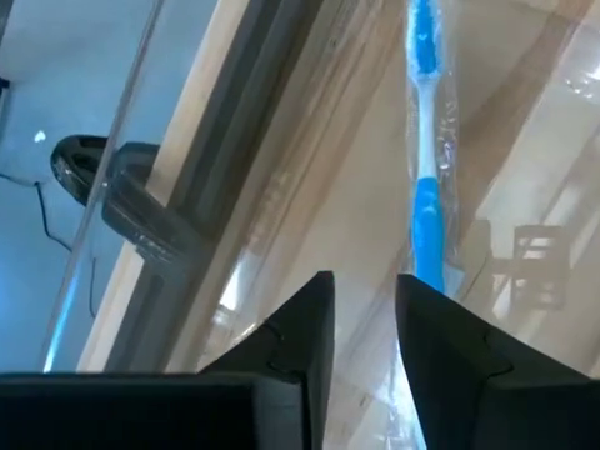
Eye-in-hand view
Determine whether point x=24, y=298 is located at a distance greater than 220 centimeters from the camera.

no

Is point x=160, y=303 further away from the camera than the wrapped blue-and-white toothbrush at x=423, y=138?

yes

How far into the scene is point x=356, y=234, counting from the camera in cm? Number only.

15.9

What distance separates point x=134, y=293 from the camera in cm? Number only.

17.0

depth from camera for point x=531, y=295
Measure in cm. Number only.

14.2

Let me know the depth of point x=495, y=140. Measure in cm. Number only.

14.2

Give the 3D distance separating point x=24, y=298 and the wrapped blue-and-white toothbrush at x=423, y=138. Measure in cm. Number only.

155.2

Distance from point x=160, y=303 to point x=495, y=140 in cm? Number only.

14.9

